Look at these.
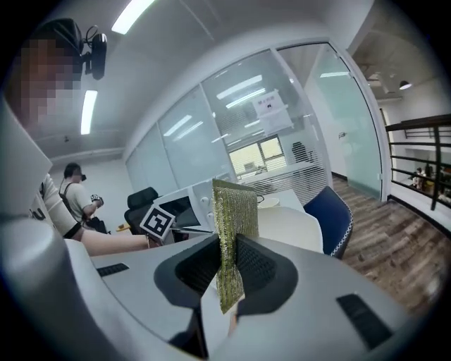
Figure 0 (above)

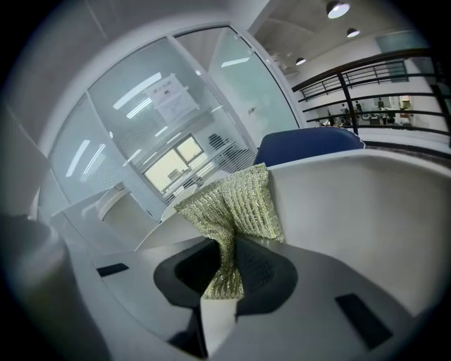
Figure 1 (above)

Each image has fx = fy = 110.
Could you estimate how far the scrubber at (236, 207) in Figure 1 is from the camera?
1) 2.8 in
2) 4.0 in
2
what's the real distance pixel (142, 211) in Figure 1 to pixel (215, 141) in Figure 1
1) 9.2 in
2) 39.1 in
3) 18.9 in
2
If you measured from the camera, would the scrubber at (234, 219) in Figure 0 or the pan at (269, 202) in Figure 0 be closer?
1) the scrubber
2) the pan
1
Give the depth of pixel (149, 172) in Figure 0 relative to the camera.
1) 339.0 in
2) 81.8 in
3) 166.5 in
2
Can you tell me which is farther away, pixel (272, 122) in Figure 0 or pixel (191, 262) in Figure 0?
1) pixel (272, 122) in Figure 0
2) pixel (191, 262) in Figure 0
1
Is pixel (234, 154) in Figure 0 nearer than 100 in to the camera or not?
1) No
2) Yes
2
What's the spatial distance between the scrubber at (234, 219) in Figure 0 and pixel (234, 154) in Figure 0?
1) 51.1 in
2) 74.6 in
1
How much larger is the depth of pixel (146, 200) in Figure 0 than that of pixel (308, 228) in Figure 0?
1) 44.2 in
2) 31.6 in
2
